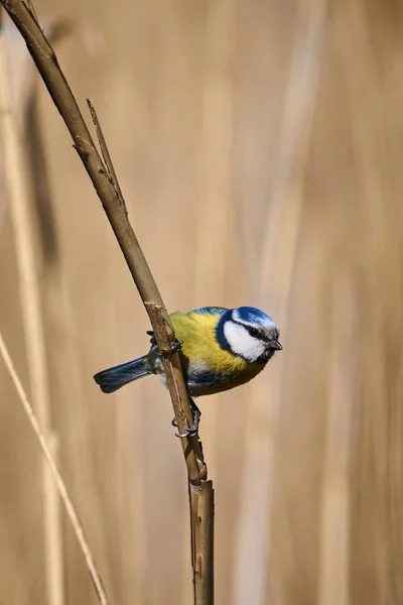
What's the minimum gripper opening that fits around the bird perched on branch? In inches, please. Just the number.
1.9

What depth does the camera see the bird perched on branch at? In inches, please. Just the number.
22.1

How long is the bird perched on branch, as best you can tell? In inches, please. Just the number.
4.1

